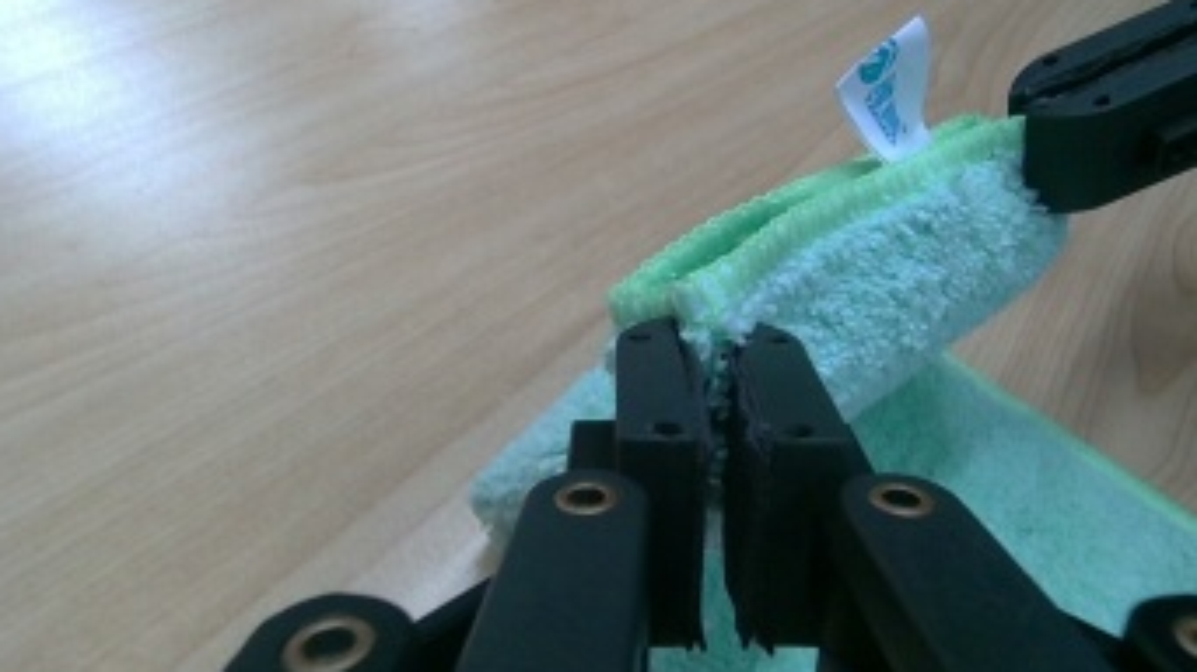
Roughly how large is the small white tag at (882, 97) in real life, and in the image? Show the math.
Physical span ≈ 1.7 cm
Edge pixels: (880, 155), (884, 43)
Span in pixels = sqrt((884 - 880)^2 + (155 - 43)^2) = 112 px
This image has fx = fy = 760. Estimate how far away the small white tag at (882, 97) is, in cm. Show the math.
Depth = focal length * physical span / span in pixels = 760 * 1.7 / 112 = 11.5 cm
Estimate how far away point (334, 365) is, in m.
0.195
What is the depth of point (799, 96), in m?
0.296
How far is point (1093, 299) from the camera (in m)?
0.245
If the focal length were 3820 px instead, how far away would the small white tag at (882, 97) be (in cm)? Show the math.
Depth = focal length * physical span / span in pixels = 3820 * 1.7 / 112 = 58.0 cm
